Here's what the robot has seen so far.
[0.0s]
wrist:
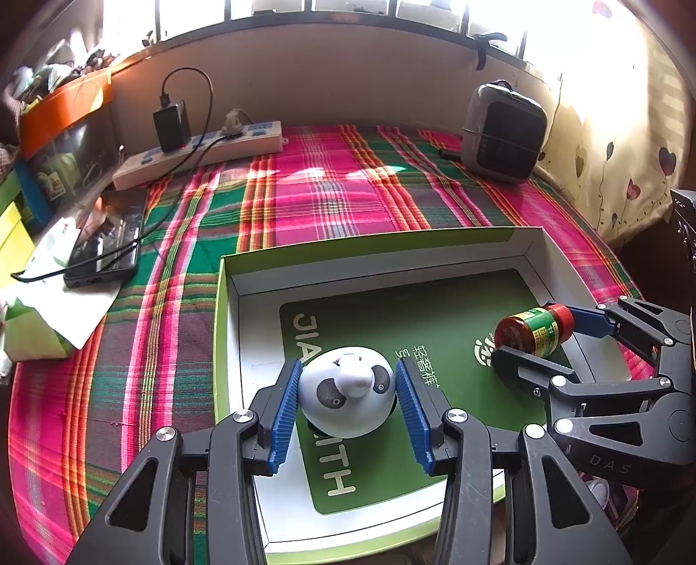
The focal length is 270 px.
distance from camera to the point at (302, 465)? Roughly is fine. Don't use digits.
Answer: One hundred three millimetres.
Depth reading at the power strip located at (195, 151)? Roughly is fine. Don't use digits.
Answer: Two hundred sixty-one millimetres.
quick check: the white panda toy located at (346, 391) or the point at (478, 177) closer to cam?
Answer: The white panda toy located at (346, 391).
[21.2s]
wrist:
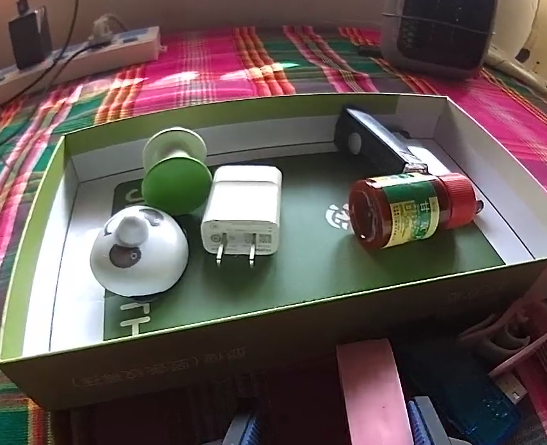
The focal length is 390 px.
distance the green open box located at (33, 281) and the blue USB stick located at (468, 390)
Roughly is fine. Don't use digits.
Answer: One hundred sixty-seven millimetres.
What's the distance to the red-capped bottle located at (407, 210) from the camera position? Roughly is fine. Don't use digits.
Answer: One hundred fifty-seven millimetres.
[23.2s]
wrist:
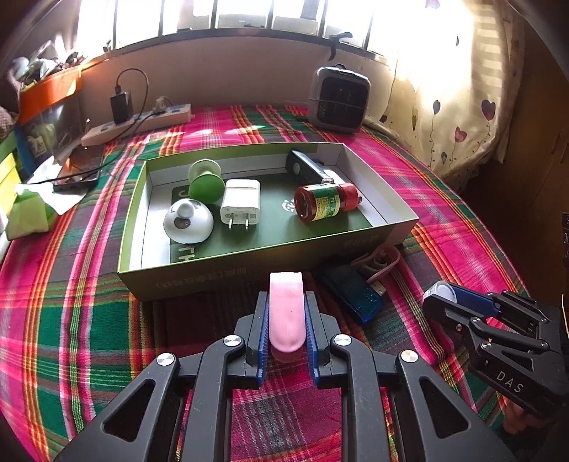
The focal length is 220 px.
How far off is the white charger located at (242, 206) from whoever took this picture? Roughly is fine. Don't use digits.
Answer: One hundred seventy-two millimetres.
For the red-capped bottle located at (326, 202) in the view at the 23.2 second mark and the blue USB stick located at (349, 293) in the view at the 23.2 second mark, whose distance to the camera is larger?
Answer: The red-capped bottle.
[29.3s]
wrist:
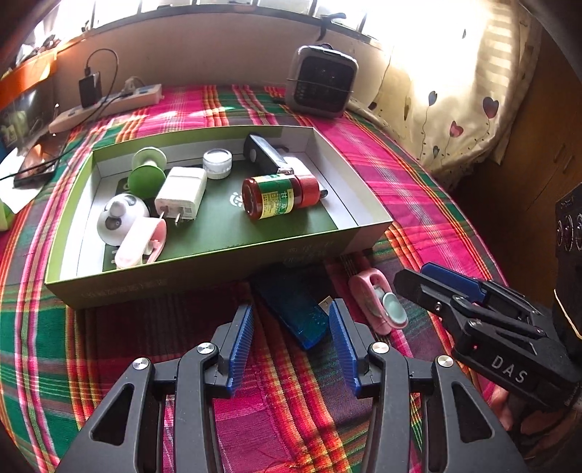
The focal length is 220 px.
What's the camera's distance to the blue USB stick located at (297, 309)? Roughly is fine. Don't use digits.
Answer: One hundred twenty-three millimetres.
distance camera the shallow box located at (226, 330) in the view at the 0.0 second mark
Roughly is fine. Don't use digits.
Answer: One hundred twenty-one millimetres.
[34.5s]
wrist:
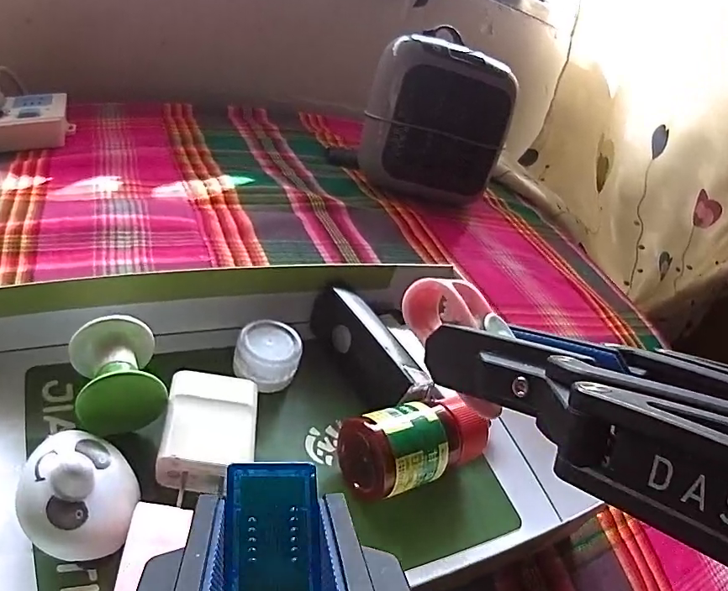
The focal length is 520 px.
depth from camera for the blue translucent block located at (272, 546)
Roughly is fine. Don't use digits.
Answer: Ninety-nine millimetres.
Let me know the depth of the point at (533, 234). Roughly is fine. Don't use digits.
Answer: Four hundred sixty-six millimetres.
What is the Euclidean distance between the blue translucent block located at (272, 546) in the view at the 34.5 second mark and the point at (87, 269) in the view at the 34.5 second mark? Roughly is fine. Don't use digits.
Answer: One hundred ninety-six millimetres.
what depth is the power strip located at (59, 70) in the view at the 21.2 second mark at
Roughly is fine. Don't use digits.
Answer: Three hundred sixty-six millimetres.
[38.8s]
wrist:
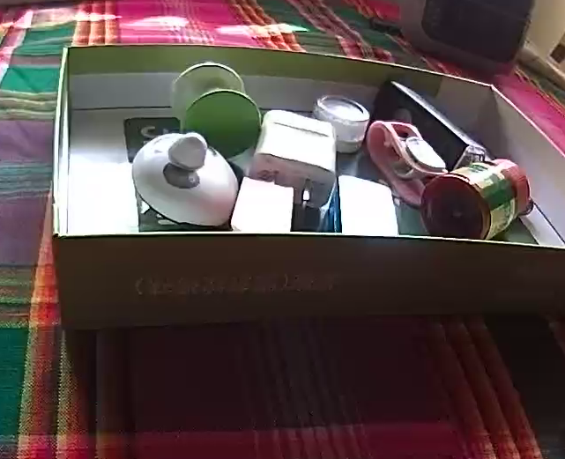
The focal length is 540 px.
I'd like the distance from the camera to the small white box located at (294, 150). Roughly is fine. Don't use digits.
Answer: Two hundred twelve millimetres.
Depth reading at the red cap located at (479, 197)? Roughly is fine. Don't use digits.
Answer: Two hundred two millimetres.
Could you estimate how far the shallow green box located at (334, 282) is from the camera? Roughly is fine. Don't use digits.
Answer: One hundred sixty millimetres.
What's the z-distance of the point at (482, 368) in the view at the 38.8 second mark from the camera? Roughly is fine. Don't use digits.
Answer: One hundred seventy-five millimetres.
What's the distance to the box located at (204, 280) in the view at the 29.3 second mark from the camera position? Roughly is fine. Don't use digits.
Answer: One hundred twenty-three millimetres.
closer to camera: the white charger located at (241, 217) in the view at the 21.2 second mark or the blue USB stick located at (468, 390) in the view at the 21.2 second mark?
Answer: The blue USB stick.
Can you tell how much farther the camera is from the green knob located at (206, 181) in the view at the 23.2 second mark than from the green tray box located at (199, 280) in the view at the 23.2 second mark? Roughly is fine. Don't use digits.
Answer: Fifty millimetres.
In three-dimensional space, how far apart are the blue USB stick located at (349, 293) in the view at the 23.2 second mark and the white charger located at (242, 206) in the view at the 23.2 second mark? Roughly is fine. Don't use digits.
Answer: One hundred five millimetres.
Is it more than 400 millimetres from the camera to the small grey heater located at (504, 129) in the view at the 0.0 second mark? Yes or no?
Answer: No.
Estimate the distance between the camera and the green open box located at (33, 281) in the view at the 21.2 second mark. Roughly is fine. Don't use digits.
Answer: One hundred thirty-five millimetres.
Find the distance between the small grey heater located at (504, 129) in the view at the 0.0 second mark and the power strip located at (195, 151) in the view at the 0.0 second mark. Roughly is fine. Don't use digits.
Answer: Three hundred eighty-nine millimetres.
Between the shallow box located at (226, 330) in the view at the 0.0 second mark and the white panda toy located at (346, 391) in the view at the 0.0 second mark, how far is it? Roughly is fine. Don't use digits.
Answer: Sixty-five millimetres.
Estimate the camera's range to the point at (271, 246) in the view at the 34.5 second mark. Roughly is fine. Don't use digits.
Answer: Three hundred four millimetres.
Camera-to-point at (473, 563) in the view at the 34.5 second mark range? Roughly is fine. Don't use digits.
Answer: One hundred thirty-eight millimetres.
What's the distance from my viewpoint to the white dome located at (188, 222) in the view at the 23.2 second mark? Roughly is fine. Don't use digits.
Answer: One hundred fifty-five millimetres.
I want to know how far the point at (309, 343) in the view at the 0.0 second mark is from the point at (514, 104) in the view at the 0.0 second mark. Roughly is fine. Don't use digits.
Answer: Three hundred fifty-two millimetres.
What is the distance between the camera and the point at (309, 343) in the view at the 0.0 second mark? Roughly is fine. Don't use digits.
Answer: One hundred forty-two millimetres.
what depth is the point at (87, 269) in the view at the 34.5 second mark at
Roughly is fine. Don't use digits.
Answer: Two hundred thirty-seven millimetres.
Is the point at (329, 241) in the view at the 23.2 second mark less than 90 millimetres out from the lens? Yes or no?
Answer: No.
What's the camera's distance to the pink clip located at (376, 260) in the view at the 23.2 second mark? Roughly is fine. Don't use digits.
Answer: One hundred sixty-five millimetres.
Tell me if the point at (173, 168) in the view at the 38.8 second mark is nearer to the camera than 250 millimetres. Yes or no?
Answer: Yes.
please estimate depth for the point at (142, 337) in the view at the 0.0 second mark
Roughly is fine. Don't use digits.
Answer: One hundred thirty-five millimetres.
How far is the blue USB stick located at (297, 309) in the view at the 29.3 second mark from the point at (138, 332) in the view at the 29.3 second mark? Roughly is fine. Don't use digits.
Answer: Ninety-six millimetres.
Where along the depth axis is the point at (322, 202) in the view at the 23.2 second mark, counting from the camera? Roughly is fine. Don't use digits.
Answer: One hundred seventy-eight millimetres.
